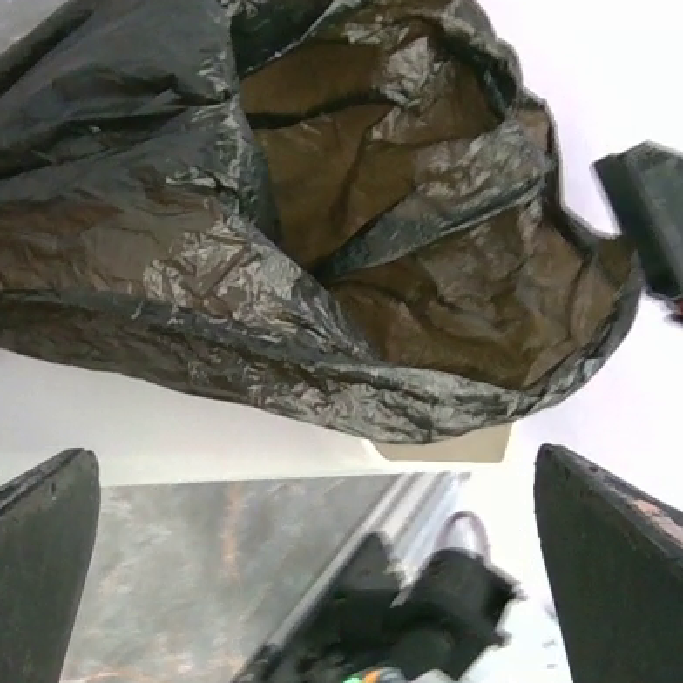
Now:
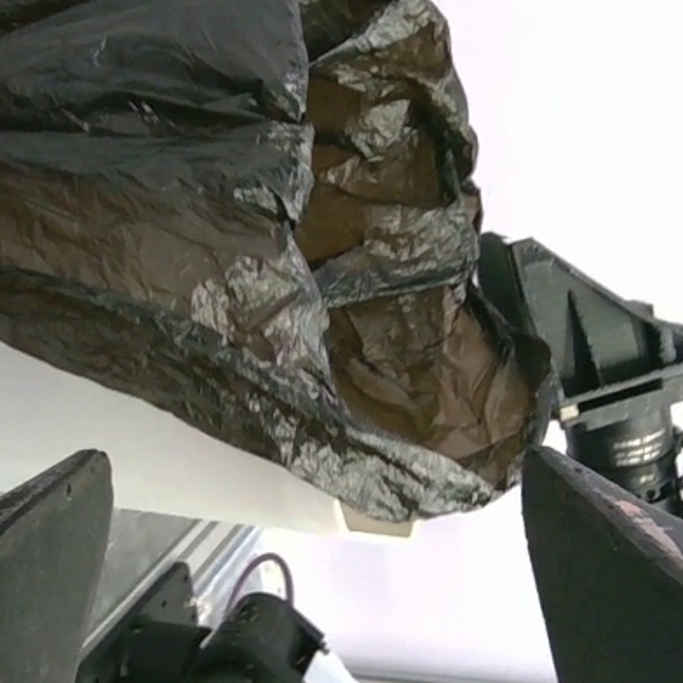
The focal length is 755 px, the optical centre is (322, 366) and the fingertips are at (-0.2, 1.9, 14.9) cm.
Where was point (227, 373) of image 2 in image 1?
[186, 336]
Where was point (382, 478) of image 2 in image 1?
[380, 403]
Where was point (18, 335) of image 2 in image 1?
[20, 343]
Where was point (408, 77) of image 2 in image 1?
[415, 15]
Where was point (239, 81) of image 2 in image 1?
[158, 81]
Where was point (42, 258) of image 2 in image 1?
[38, 276]
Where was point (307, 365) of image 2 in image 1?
[280, 314]
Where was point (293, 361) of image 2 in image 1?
[260, 313]
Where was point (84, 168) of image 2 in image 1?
[49, 193]
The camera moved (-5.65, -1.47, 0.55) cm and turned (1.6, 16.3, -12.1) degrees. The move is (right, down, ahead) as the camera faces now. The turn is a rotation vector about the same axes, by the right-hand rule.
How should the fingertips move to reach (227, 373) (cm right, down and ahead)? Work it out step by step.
Match in image 1: (186, 336)
Lens distortion: small
With the camera's turn undone = (186, 336) rotated by (-1.6, -16.3, 12.1) degrees = (-44, 300)
Shift in x = -44 − 227 = -271 px
Pixels from centre = -44 − 322 = -366 px
Depth = (focal length × move right − pixels from centre × move ahead) ÷ shift = (755 × (-5.65) − (-366) × 0.55) ÷ (-271) = (-4265.75 − (-201.3)) ÷ (-271) = -4064.45 ÷ (-271) = 15.0 cm
Right of the camera = (x − centre x) × depth ÷ focal length = (227 − 322) × 15.0 ÷ 755 = -1.9 cm
Down from the camera = (y − centre y) × depth ÷ focal length = (373 − 366) × 15.0 ÷ 755 = 0.1 cm
Offset = (right, down, depth) − fingertips = (-1.9, 0.1, 15.0) − (-0.2, 1.9, 14.9) = (-1.7, -1.8, 0.1) cm
Between the fingers? maybe
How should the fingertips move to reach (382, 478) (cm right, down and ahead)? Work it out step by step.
Match in image 1: (380, 403)
Lens distortion: small
With the camera's turn undone = (380, 403) rotated by (-1.6, -16.3, 12.1) degrees = (153, 414)
Shift in x = 153 − 382 = -229 px
Pixels from centre = 153 − 322 = -169 px
Depth = (focal length × move right − pixels from centre × move ahead) ÷ shift = (755 × (-5.65) − (-169) × 0.55) ÷ (-229) = (-4265.75 − (-92.95)) ÷ (-229) = -4172.8 ÷ (-229) = 18.2 cm
Right of the camera = (x − centre x) × depth ÷ focal length = (382 − 322) × 18.2 ÷ 755 = 1.4 cm
Down from the camera = (y − centre y) × depth ÷ focal length = (478 − 366) × 18.2 ÷ 755 = 2.7 cm
Offset = (right, down, depth) − fingertips = (1.4, 2.7, 18.2) − (-0.2, 1.9, 14.9) = (1.6, 0.8, 3.3) cm
Between the fingers? no
